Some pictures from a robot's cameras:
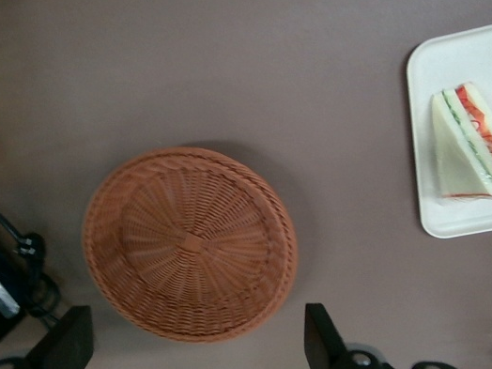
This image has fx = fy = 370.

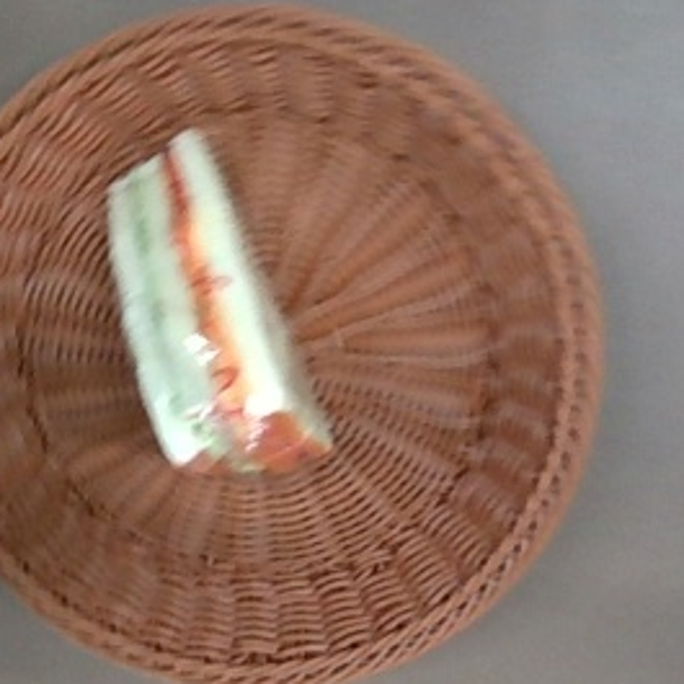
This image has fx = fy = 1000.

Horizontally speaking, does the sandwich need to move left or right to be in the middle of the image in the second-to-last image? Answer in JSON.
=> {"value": "left"}
